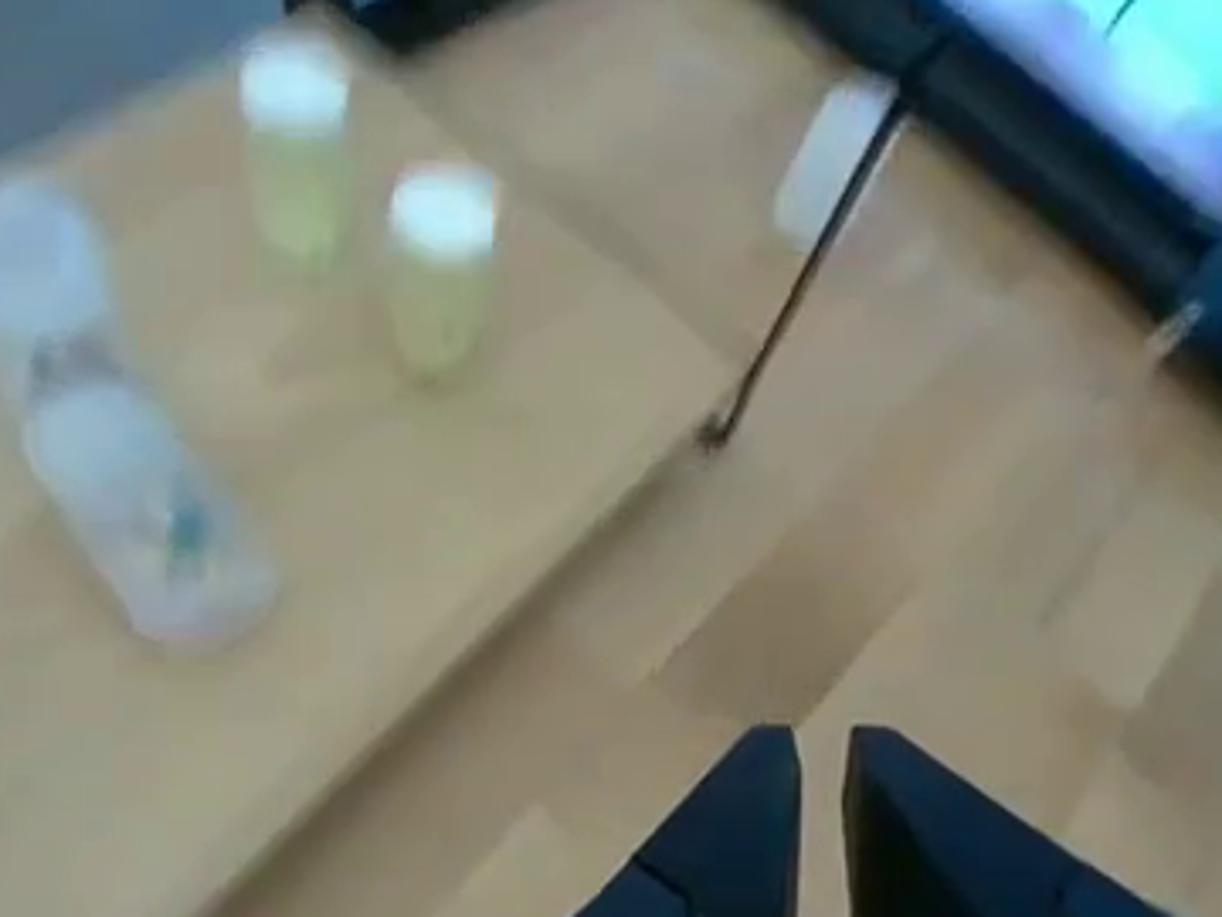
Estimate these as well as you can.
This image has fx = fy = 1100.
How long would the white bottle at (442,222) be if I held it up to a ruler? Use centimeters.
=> 6.0 centimeters.
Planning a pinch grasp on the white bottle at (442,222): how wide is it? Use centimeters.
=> 2.7 centimeters.
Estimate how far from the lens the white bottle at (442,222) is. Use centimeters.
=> 27.7 centimeters.
